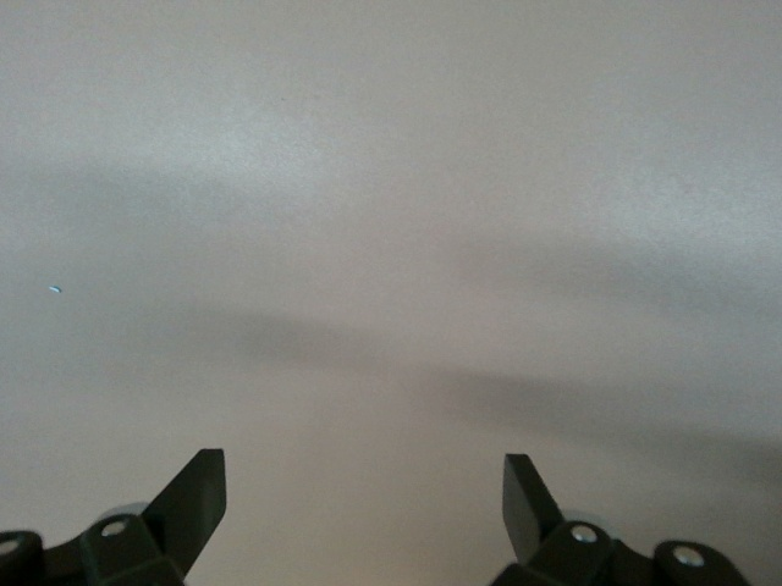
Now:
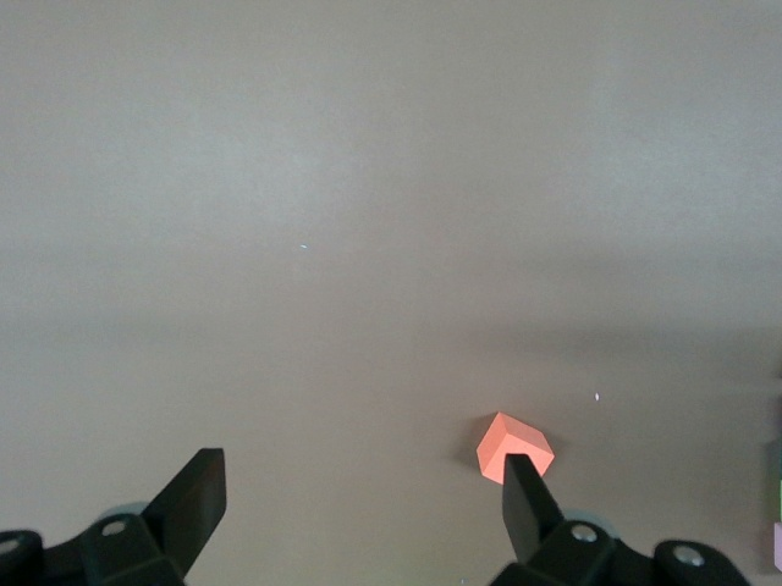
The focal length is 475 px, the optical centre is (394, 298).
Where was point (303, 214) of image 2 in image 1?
[55, 231]
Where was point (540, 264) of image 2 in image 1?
[460, 384]
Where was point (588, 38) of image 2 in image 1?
out of view
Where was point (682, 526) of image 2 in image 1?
out of view
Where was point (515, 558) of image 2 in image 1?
on the gripper
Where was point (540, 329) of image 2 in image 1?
[448, 494]
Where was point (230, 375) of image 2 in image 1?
out of view
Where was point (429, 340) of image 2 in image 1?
[254, 478]
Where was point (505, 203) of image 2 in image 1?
[407, 265]
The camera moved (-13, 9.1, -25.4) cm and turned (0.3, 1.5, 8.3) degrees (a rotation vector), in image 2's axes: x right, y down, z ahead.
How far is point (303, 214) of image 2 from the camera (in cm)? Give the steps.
In image 1: (55, 231)
Lens distortion: small
With the camera's turn undone = (55, 231) rotated by (-0.3, -1.5, -8.3) degrees = (30, 284)
Disparity in x = 30 - 303 = -273 px
Pixels from centre = 30 - 394 = -364 px
Depth = (focal length · move right - pixels from centre · move ahead) / disparity = (475 · (-13) - (-364) · (-25.4)) / (-273) = (-6175 - 9245.6) / (-273) = -15420.6 / (-273) = 56.5 cm
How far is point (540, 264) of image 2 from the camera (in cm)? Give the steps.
In image 1: (460, 384)
Lens distortion: small
With the camera's turn undone = (460, 384) rotated by (-0.3, -1.5, -8.3) degrees = (459, 377)
Disparity in y = 377 - 264 = 113 px
Pixels from centre = 377 - 298 = 79 px
Depth = (focal length · move down - pixels from centre · move ahead) / disparity = (475 · 9.1 - 79 · (-25.4)) / 113 = (4322.5 - (-2006.6)) / 113 = 6329.1 / 113 = 56.0 cm
